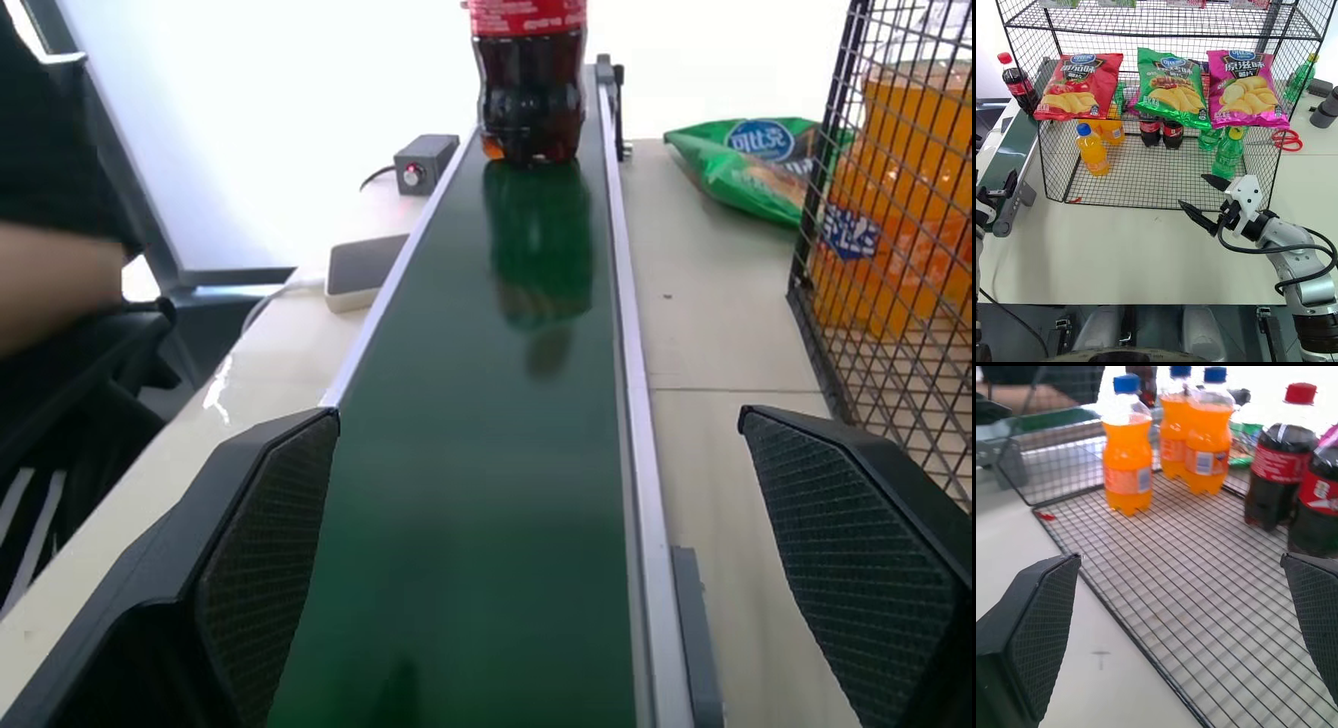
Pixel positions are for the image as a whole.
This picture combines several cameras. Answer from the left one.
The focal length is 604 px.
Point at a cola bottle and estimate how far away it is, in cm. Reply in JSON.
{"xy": [525, 75], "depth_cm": 32.9}
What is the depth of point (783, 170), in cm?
42.2
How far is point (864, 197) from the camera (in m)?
0.260
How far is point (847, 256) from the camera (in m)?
0.278
